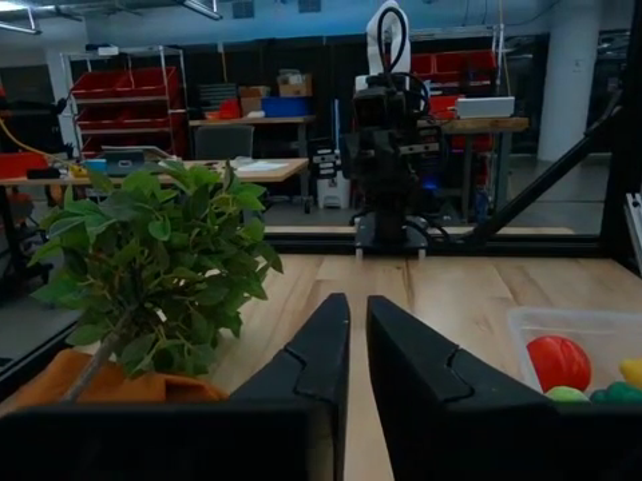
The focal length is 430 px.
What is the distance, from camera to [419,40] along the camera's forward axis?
4004mm

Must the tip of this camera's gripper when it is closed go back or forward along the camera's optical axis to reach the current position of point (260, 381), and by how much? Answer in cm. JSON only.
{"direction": "back", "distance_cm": 4.5}

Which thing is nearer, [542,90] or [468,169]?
[468,169]

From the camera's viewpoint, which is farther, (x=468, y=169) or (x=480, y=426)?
(x=468, y=169)

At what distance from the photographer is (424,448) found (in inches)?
2.61

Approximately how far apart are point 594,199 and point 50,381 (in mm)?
4278

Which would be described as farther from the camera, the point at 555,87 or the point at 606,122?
the point at 555,87

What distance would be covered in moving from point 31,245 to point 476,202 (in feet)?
10.422

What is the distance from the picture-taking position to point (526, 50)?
4502mm

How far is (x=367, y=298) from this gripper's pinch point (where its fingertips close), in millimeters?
496

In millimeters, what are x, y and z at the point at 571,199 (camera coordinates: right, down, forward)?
(2196, -357, 3787)

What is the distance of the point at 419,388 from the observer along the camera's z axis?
0.067 metres

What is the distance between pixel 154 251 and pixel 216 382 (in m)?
0.144

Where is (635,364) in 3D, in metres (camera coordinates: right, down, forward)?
(0.255, 0.100, 0.347)

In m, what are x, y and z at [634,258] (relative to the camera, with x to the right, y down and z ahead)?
(0.485, 0.028, 0.666)

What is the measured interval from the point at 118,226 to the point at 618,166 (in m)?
0.715

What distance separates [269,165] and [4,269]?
5.624 feet

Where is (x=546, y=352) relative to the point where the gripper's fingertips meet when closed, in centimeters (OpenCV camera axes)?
(18.0, 7.4, 25.2)

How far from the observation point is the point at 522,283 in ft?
2.061

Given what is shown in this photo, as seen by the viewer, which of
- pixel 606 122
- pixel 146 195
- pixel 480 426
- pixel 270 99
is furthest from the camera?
pixel 270 99

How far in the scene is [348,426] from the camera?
355mm

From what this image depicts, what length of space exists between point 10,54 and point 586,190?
19.934ft

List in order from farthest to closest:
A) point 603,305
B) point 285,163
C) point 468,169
point 468,169
point 285,163
point 603,305

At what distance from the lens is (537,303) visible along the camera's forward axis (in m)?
0.565

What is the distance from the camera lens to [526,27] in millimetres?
4467

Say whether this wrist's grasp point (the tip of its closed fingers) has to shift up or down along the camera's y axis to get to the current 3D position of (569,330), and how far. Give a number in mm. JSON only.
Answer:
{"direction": "down", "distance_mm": 62}

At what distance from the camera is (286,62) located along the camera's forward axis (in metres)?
4.383
